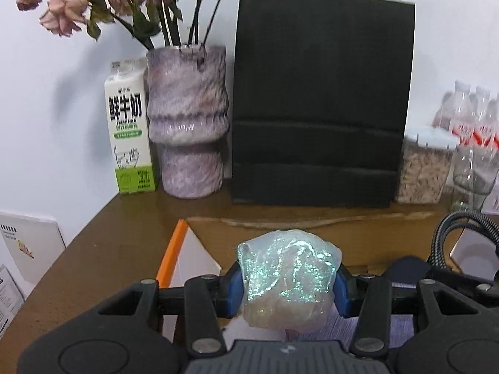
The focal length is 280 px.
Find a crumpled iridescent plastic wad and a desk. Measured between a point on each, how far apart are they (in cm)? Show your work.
Crumpled iridescent plastic wad: pixel (289, 277), depth ≈ 12.5 cm
Desk: pixel (116, 229), depth ≈ 34.8 cm
Offset across the image ≈ 25.1 cm
Depth offset = 34.8 - 12.5 = 22.3 cm
Straight-line distance = sqrt(offset across the image^2 + depth offset^2) = sqrt(25.1^2 + 22.3^2) = 33.6 cm
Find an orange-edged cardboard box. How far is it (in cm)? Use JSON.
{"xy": [172, 259], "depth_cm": 20.0}
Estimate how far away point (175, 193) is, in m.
0.44
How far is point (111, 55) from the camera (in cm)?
42.6
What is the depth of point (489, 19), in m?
0.38
